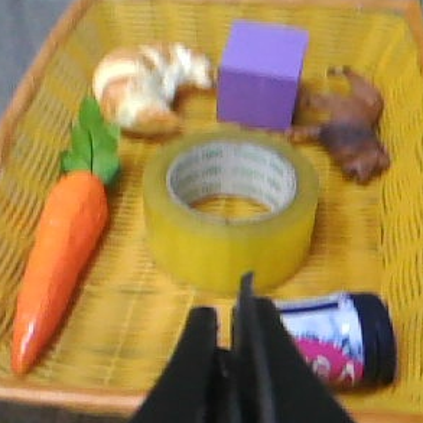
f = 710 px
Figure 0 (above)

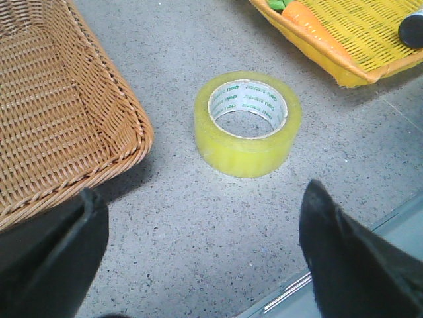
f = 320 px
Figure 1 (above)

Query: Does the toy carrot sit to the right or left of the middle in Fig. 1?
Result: Right.
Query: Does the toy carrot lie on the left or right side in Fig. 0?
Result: Left.
